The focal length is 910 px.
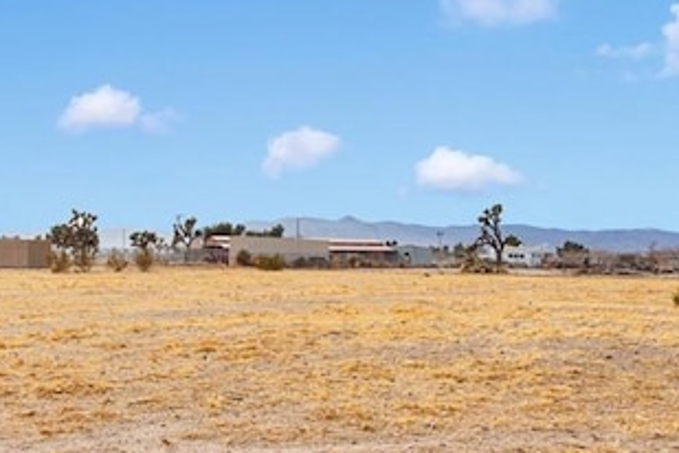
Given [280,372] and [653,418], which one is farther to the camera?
[280,372]

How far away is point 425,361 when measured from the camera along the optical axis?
1266cm

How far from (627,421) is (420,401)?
1963mm

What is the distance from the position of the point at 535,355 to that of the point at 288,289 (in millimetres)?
21981

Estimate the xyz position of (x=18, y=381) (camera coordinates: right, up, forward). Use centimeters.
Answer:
(-381, -185, 1036)

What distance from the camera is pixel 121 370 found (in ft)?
37.5

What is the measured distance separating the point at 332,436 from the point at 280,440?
1.69 ft

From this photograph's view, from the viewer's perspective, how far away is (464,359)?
12822mm

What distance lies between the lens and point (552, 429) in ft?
28.2

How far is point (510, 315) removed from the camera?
20.2m

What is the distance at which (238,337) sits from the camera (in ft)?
49.9

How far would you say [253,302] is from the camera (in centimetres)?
2506

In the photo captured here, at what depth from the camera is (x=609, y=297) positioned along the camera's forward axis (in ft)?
103

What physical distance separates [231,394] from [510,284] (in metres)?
36.4

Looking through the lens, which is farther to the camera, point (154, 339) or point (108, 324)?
point (108, 324)

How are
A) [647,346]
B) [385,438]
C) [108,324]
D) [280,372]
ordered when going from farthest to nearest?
[108,324] → [647,346] → [280,372] → [385,438]

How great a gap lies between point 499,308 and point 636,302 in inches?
277

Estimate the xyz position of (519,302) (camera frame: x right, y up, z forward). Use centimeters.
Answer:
(494, -215, 2642)

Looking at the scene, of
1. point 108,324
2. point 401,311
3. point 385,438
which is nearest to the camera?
point 385,438

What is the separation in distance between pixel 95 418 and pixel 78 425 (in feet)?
1.06

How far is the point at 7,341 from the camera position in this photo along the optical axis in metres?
14.4

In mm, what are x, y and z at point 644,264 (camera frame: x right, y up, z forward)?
(26188, -3482, 84221)
